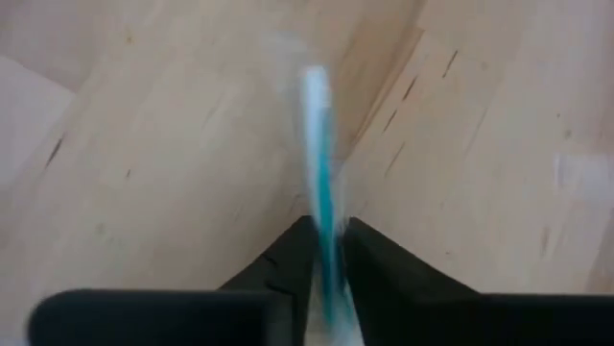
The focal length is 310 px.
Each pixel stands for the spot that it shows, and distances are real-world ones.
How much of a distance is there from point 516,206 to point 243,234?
103 millimetres

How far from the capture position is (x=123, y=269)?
0.10m

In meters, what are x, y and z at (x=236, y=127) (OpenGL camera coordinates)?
(-0.023, 0.016, -0.105)

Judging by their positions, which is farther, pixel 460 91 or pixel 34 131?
pixel 460 91

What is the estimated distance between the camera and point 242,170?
103 mm

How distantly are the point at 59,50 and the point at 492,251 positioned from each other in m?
0.16

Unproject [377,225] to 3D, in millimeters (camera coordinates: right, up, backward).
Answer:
(25, -18, -109)

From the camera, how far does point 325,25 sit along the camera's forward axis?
0.12m

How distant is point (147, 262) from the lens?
0.10 metres

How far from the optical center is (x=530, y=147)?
12.2cm

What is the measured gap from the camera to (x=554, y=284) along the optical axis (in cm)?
11.7

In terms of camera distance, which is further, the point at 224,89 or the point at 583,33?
the point at 583,33

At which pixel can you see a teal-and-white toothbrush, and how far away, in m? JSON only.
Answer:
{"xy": [317, 144], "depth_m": 0.104}

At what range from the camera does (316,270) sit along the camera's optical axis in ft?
0.32

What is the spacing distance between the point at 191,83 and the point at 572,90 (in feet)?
0.50

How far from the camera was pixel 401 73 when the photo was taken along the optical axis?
0.12 meters

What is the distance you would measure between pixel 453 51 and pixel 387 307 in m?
0.10
